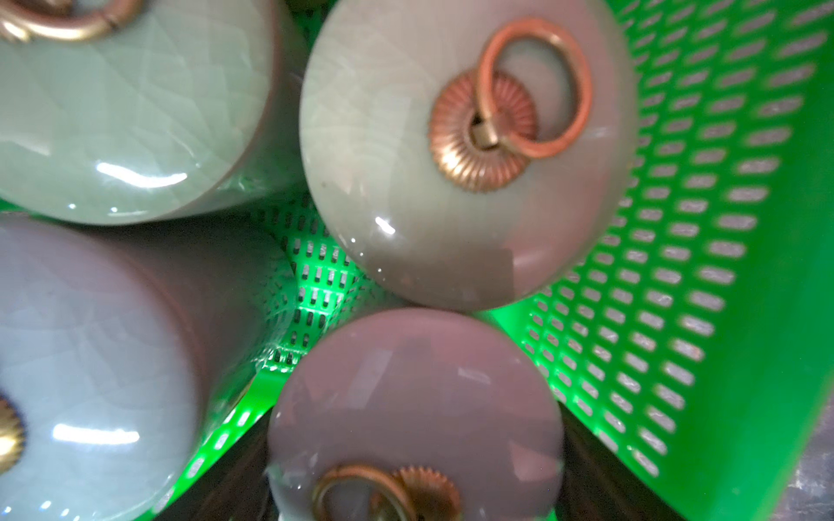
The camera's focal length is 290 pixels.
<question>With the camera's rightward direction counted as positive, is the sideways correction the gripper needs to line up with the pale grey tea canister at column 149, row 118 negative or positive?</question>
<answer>negative</answer>
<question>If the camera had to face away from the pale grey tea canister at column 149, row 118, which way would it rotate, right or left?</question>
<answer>right</answer>
